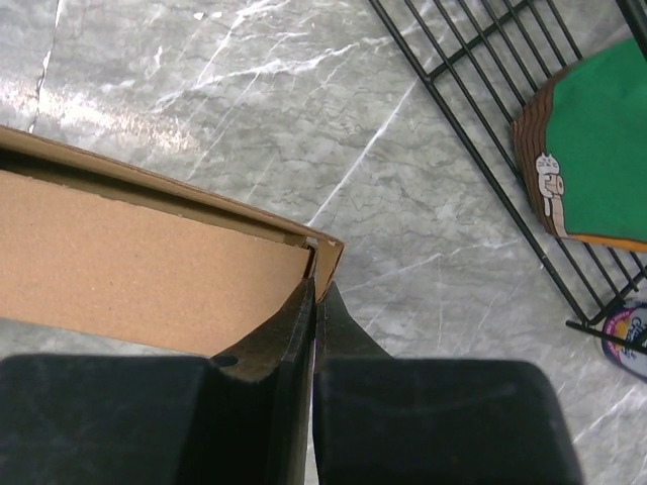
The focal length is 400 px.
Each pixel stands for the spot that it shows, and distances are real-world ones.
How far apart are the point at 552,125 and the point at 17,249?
256 millimetres

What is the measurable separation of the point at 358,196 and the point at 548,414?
0.23m

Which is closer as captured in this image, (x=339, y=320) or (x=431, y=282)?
(x=339, y=320)

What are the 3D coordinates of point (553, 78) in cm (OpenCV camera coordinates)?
(13.1, -9.5, 23.1)

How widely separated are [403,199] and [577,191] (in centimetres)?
9.9

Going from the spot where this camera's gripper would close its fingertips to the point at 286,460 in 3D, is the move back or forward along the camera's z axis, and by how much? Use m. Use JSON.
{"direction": "back", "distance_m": 0.080}

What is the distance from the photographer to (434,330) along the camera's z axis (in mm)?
277

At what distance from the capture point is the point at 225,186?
0.784 ft

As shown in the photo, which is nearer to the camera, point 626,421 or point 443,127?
point 443,127

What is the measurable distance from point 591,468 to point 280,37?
399 mm

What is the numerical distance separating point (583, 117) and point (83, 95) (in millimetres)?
269

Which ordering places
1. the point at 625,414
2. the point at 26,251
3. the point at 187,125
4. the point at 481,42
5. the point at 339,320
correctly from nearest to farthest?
1. the point at 339,320
2. the point at 26,251
3. the point at 187,125
4. the point at 481,42
5. the point at 625,414

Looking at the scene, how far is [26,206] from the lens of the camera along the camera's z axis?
0.13 meters

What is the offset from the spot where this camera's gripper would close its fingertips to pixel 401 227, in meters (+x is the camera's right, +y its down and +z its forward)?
(0.052, -0.027, 0.115)

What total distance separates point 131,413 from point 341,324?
71 mm

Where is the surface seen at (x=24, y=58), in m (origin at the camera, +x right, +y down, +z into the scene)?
(-0.164, -0.098, 0.211)

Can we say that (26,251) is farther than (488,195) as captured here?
No

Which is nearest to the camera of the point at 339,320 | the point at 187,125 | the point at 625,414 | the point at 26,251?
the point at 339,320

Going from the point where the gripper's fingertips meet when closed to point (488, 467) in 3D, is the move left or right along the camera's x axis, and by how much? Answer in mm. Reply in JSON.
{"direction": "right", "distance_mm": 17}

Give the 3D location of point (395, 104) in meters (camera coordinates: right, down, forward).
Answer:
(0.041, -0.087, 0.255)

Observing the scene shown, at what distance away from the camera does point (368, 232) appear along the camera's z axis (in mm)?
260

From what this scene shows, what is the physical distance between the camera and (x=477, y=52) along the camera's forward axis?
0.26 meters

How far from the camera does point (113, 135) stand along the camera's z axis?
224 millimetres

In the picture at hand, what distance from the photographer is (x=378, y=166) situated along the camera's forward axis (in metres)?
0.26

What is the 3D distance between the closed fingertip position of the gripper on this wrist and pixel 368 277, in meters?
0.12

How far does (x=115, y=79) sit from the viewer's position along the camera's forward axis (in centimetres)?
22.1

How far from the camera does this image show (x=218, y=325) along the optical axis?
14.6cm
